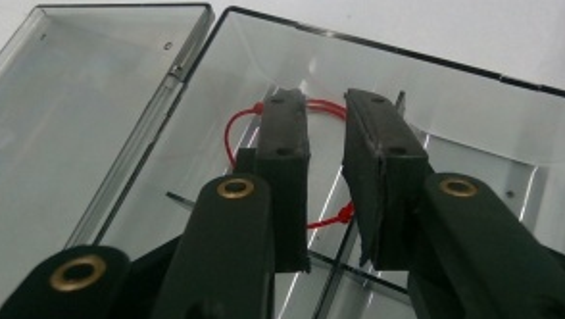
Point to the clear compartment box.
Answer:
(433, 125)

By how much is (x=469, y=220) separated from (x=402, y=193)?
0.053ft

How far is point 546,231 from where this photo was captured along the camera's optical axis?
135 mm

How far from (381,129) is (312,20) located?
108 millimetres

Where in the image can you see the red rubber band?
(245, 120)

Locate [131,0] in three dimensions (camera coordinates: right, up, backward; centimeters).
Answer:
(-7.4, 7.8, -20.7)

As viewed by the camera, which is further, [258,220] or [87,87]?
[87,87]

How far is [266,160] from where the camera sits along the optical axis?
0.080 metres

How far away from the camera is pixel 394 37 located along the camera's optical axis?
17.2cm

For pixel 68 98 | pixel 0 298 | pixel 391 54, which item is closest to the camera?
pixel 391 54

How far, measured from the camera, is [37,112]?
192mm

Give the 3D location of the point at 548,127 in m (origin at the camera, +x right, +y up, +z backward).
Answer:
(0.078, 0.009, -0.118)

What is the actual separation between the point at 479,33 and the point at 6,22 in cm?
22.7

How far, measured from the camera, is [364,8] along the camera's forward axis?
18.1 centimetres

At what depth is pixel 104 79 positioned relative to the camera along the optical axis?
192 mm

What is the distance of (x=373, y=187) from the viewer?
86 mm

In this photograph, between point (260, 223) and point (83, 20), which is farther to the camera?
point (83, 20)

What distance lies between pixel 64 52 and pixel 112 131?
0.055 metres

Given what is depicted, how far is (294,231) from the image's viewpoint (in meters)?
0.080
